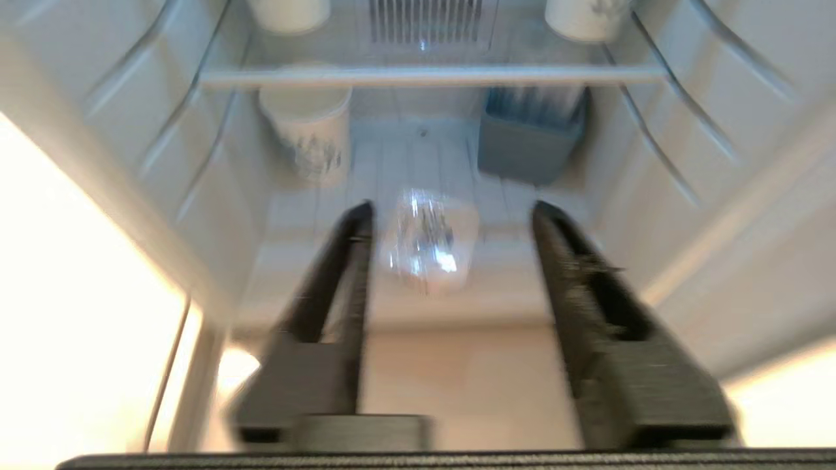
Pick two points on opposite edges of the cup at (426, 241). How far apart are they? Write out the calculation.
Actual size: about 5.9 cm
Opposite edges: (393, 233), (472, 253)
Size in pixels = sqrt((472 - 393)^2 + (253 - 233)^2) = 81 px
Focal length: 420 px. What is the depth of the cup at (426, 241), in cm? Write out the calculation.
Depth = focal length * actual size / size in pixels = 420 * 5.9 / 81 = 30.6 cm
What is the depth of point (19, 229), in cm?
44.1
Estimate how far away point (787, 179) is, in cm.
18.7
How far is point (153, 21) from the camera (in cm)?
21.5
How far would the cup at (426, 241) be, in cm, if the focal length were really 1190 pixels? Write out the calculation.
Depth = focal length * actual size / size in pixels = 1190 * 5.9 / 81 = 86.7 cm
